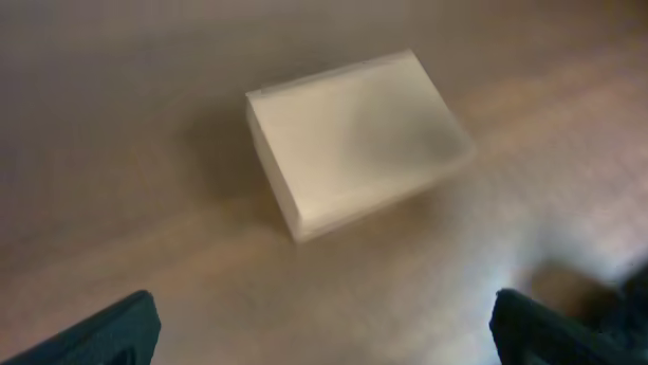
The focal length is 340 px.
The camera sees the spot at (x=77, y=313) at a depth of 338 mm.
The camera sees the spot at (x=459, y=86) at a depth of 522 mm.
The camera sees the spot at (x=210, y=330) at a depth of 348 mm.
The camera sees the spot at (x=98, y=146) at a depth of 409 mm.
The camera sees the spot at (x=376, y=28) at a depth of 547 mm.
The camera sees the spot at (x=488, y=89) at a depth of 528 mm.
